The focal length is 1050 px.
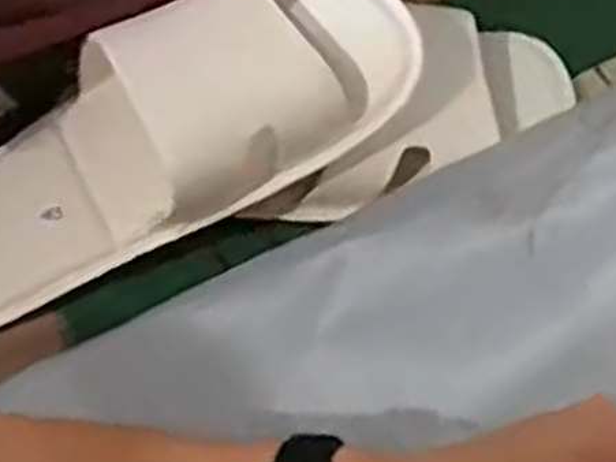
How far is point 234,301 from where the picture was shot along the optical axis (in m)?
0.50

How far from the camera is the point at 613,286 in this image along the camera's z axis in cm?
52.8

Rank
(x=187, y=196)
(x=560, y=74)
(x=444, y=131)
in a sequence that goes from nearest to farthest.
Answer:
(x=187, y=196) → (x=444, y=131) → (x=560, y=74)

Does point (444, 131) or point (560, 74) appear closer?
point (444, 131)

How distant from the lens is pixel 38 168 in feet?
1.67

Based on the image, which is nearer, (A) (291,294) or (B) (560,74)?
(A) (291,294)

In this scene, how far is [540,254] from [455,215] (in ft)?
0.15

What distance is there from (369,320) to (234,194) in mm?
91

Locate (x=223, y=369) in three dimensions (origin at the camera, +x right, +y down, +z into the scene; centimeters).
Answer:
(-4.0, 6.5, 49.1)

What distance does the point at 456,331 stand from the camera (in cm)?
51.1

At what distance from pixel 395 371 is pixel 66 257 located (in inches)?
6.54

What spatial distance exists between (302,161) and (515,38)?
170 mm

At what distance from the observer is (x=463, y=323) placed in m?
0.51

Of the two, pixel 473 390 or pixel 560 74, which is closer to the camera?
pixel 473 390

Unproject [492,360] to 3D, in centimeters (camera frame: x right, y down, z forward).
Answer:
(8.8, 6.2, 51.1)

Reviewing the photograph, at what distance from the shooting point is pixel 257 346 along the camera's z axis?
49.5 cm

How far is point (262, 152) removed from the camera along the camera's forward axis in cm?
46.9

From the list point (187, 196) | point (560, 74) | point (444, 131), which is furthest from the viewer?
point (560, 74)

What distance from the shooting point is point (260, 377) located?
493 millimetres

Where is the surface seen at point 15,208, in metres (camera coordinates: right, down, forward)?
(-0.143, -0.011, 0.506)

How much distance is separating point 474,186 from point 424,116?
44mm

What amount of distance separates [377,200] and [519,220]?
0.241 ft

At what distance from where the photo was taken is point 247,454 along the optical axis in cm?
41.3
